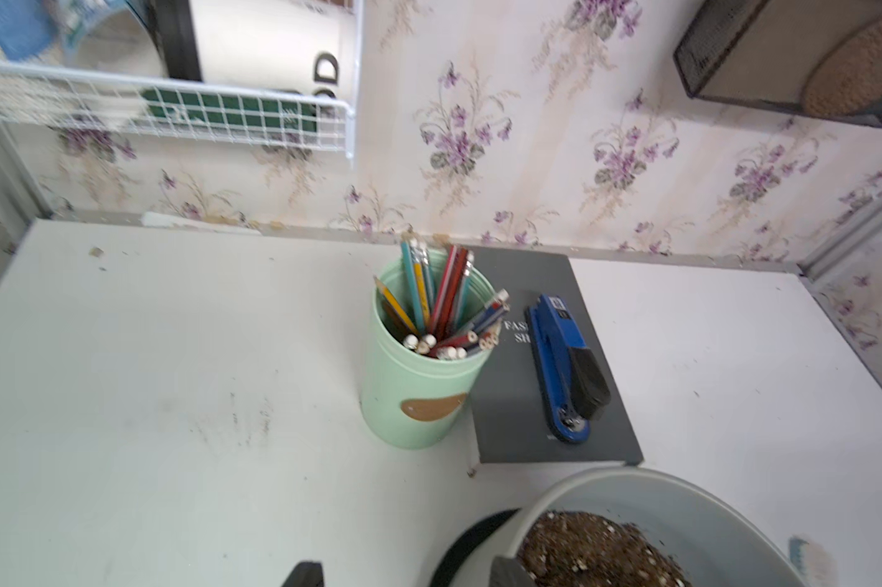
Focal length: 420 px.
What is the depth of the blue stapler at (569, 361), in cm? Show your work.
True size ≈ 14.6 cm
Endpoints: (557, 297), (585, 440)
Size in pixels = √((585 − 557)² + (440 − 297)²) = 146 px
Depth = focal length × true size ÷ size in pixels = 420 × 14.6 ÷ 146 = 42.0 cm
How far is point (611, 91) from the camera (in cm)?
48.1
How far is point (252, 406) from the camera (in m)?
0.42
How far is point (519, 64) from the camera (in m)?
0.45
